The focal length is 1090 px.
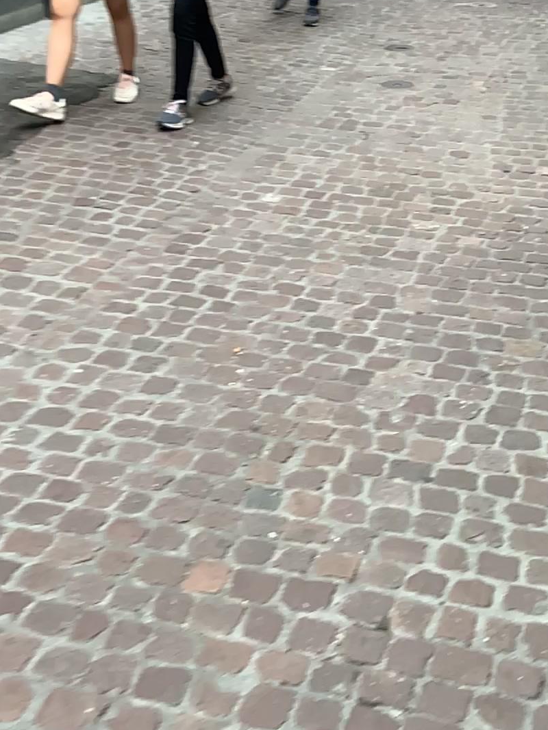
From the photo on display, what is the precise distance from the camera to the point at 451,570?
2337 mm

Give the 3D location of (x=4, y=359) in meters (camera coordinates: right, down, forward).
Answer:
(-0.78, -0.01, 3.19)

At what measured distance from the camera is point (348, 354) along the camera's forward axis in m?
3.23

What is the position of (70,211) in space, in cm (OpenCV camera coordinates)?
(-78, -59, 424)

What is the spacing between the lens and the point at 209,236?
13.3ft

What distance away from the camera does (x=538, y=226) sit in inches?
166

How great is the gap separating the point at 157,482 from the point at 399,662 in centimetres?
80

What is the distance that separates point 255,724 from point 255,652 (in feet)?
0.62

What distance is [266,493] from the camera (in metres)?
2.59

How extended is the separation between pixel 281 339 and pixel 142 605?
1250mm

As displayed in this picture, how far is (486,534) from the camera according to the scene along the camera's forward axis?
245 centimetres

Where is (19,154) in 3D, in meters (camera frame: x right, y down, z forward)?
(-1.09, -0.91, 4.77)

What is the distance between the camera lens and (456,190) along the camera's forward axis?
4.56 m

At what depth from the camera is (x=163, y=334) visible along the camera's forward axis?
3.34m

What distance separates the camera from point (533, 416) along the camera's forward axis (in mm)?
2904
